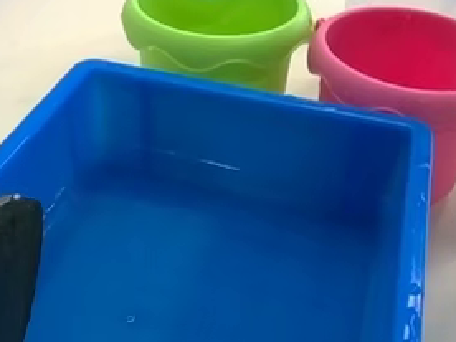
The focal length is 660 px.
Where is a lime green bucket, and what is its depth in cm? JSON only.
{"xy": [237, 38], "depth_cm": 34.8}
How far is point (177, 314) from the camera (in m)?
0.289
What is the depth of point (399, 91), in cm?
31.8
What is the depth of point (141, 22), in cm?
36.0
